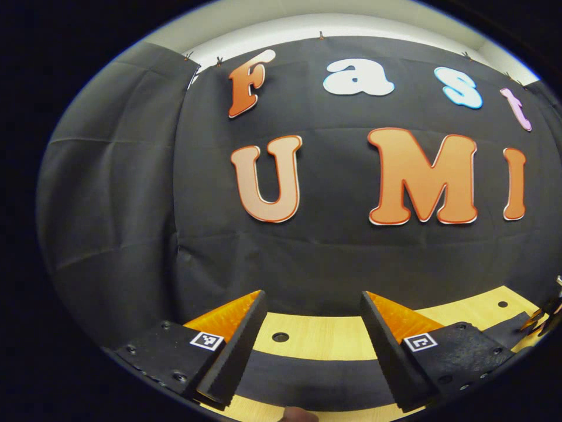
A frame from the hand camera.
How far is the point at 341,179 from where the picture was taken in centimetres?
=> around 50.6 cm
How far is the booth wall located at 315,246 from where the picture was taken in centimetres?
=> around 56.3 cm
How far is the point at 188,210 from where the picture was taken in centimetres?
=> around 69.9 cm
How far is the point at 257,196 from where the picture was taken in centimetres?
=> around 62.1 cm
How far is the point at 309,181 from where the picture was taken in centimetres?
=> around 54.3 cm
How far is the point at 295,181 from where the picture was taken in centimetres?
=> around 55.8 cm
